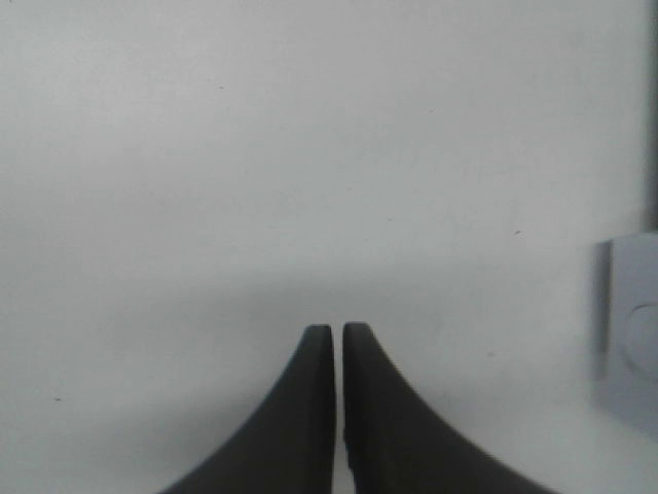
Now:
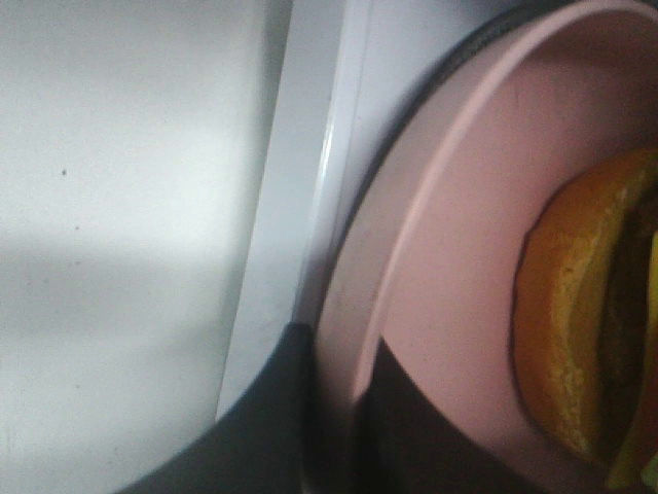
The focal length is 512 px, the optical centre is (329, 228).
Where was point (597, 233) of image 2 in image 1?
out of view
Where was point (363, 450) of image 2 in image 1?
on the gripper
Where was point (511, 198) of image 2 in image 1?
out of view
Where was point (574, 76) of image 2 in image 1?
out of view
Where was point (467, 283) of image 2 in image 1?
out of view
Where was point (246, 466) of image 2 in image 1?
on the gripper
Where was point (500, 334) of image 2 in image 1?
out of view
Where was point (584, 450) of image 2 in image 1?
out of view
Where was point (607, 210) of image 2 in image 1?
out of view
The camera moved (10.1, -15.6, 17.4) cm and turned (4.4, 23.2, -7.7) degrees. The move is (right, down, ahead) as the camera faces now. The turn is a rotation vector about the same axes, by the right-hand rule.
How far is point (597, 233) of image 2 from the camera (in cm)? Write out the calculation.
Match in image 1: out of view, so can't triangulate
Depth ≈ 14.7 cm
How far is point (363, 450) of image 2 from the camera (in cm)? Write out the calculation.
Match in image 1: it moves with the camera, so can't triangulate
Depth ≈ 9.0 cm
